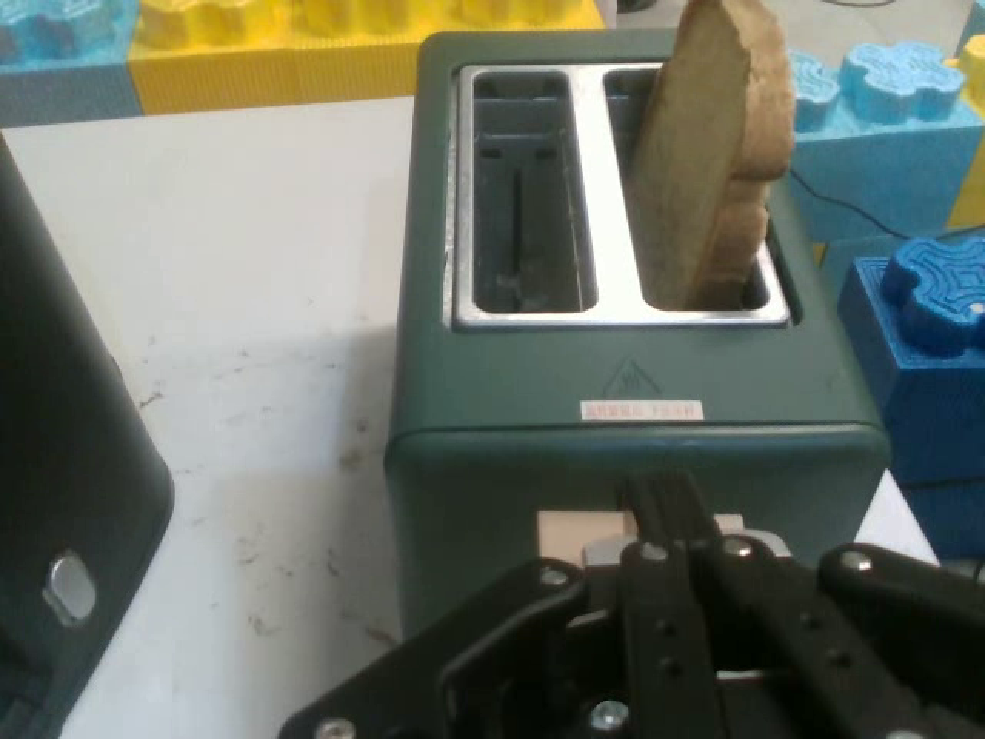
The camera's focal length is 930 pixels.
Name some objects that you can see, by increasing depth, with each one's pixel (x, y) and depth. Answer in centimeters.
green toaster: [536, 371]; 23.6 cm
bread slice: [716, 130]; 26.7 cm
blue foam block: [913, 319]; 80.7 cm
blue foam block: [62, 60]; 85.4 cm
yellow foam block: [185, 56]; 85.8 cm
blue foam block: [951, 516]; 94.6 cm
blue foam block: [891, 134]; 103.9 cm
blue foam block: [839, 256]; 115.5 cm

